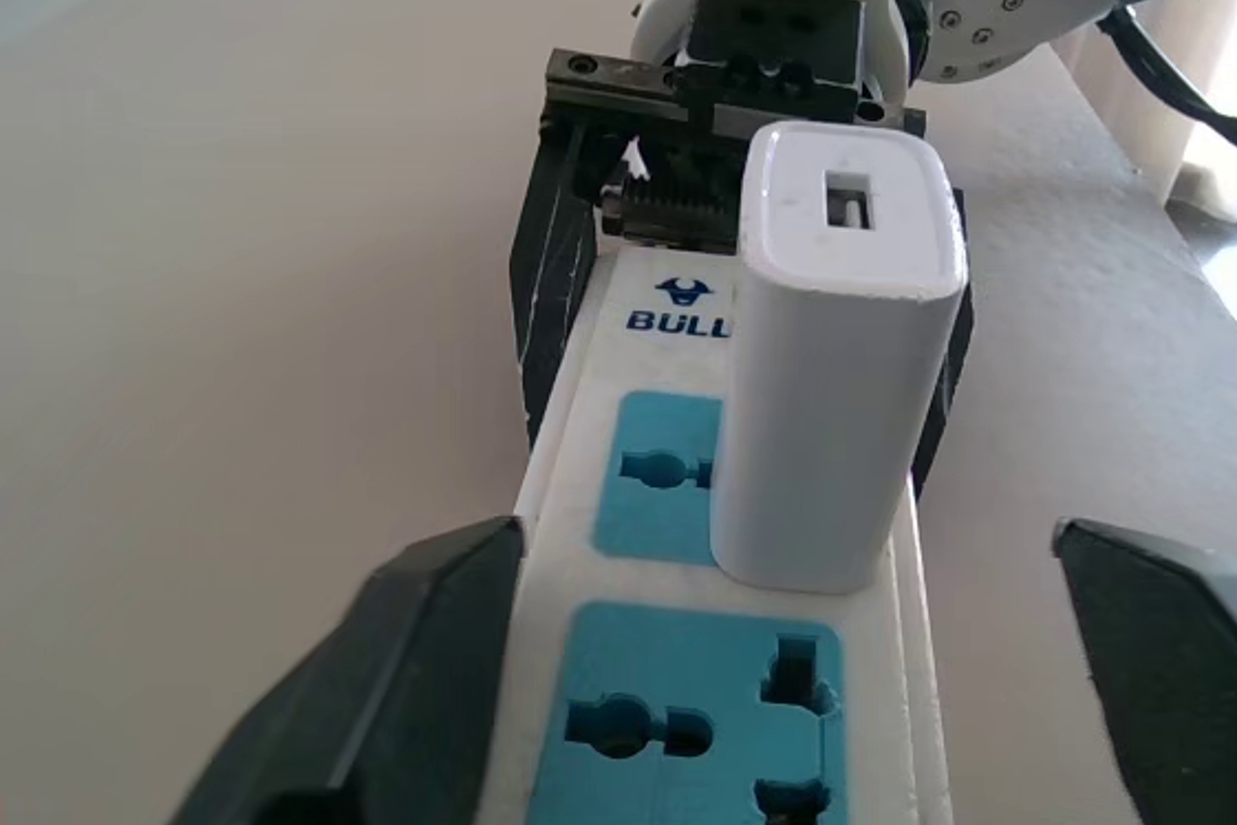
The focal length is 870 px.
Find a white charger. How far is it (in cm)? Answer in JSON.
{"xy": [850, 290], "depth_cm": 8.4}
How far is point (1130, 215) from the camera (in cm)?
27.1
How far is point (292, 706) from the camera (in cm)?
6.7
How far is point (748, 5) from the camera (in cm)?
17.7
